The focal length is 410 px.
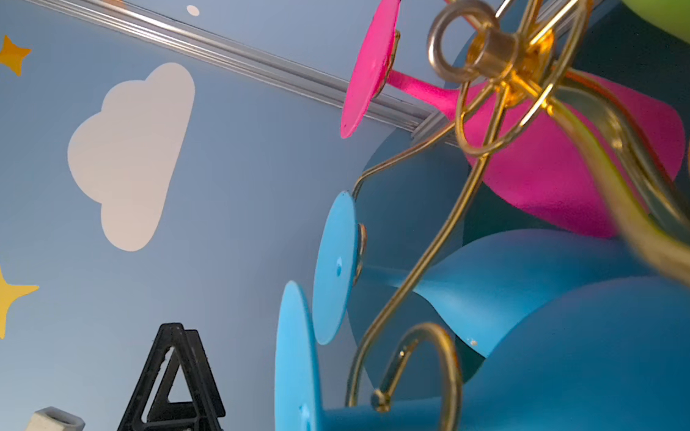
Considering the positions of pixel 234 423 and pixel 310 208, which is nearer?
pixel 234 423

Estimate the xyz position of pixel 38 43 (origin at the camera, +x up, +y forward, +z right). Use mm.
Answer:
(254, 632, -487)

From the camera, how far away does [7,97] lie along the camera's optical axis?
598 millimetres

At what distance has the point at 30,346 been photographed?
532 mm

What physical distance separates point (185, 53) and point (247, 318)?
17.13 inches

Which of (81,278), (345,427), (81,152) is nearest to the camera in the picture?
(345,427)

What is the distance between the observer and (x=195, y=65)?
0.710m

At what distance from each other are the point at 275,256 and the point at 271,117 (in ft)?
0.763

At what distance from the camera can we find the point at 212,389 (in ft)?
0.865

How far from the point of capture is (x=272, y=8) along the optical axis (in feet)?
2.069

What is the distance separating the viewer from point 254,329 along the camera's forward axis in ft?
2.093

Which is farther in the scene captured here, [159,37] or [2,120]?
[159,37]

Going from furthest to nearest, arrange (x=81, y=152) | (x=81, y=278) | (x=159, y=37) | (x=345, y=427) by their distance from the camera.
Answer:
(x=159, y=37) → (x=81, y=152) → (x=81, y=278) → (x=345, y=427)

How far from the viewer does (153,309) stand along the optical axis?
1.954 feet

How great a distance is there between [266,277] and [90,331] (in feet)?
0.880

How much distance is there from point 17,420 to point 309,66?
66.8cm

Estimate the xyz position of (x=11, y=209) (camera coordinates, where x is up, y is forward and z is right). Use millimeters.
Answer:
(8, 565, -487)

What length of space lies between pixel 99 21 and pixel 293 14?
12.77 inches

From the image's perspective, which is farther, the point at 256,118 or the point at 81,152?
the point at 256,118

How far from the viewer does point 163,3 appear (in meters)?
0.649

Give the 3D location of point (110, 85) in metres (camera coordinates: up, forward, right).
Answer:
(0.196, 0.654, -0.382)

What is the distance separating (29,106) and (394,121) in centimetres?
60.5

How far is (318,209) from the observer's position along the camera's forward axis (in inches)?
28.37
